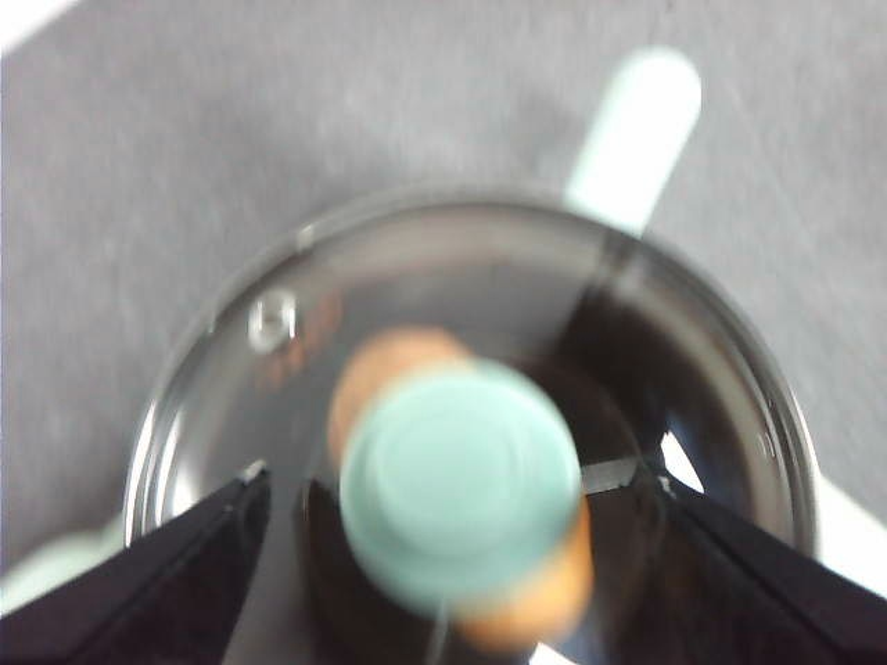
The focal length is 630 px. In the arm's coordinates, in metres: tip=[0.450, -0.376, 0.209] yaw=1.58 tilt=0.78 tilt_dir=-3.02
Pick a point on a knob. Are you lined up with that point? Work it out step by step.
Knob: at (460, 480)
Going straight down, the gripper lands at: (459, 484)
Offset right in the picture ≈ 0.002 m
Offset up in the picture ≈ -0.002 m
Picture right, in the arm's axes = (cos(yaw), sin(yaw)) = (cos(1.58), sin(1.58)) = (-0.009, 1.000)
Picture up, in the arm's axes = (-sin(yaw), cos(yaw)) = (-1.000, -0.009)
Move = offset right · picture right + offset up · picture up = 0.002 · (-0.009, 1.000) + (-0.002) · (-1.000, -0.009) = (0.002, 0.002) m
New position = tip + move = (0.450, -0.376) + (0.002, 0.002) = (0.452, -0.374) m
Length of the move = √(0.002² + 0.002²) = 0.003 m
Lined up (within 0.02 m)? 0.003 < 0.02, so yes
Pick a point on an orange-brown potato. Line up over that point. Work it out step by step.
Orange-brown potato: at (395, 363)
Going straight down, the gripper lands at: (459, 484)
Offset right in the picture ≈ -0.021 m
Offset up in the picture ≈ 0.039 m
Picture right, in the arm's axes = (cos(yaw), sin(yaw)) = (cos(1.58), sin(1.58)) = (-0.009, 1.000)
Picture up, in the arm's axes = (-sin(yaw), cos(yaw)) = (-1.000, -0.009)
Move = offset right · picture right + offset up · picture up = -0.021 · (-0.009, 1.000) + 0.039 · (-1.000, -0.009) = (-0.039, -0.021) m
New position = tip + move = (0.450, -0.376) + (-0.039, -0.021) = (0.411, -0.397) m
Length of the move = √((-0.039)² + (-0.021)²) = 0.044 m
Lined up before moving (within 0.02 m)? 0.044 ≥ 0.02, so no
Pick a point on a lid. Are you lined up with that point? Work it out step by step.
Lid: at (456, 279)
Going straight down, the gripper lands at: (459, 484)
Offset right in the picture ≈ -0.003 m
Offset up in the picture ≈ 0.064 m
Picture right, in the arm's axes = (cos(yaw), sin(yaw)) = (cos(1.58), sin(1.58)) = (-0.009, 1.000)
Picture up, in the arm's axes = (-sin(yaw), cos(yaw)) = (-1.000, -0.009)
Move = offset right · picture right + offset up · picture up = -0.003 · (-0.009, 1.000) + 0.064 · (-1.000, -0.009) = (-0.064, -0.004) m
New position = tip + move = (0.450, -0.376) + (-0.064, -0.004) = (0.386, -0.380) m
Length of the move = √((-0.064)² + (-0.004)²) = 0.064 m
Lined up (within 0.02 m)? 0.064 ≥ 0.02, so no
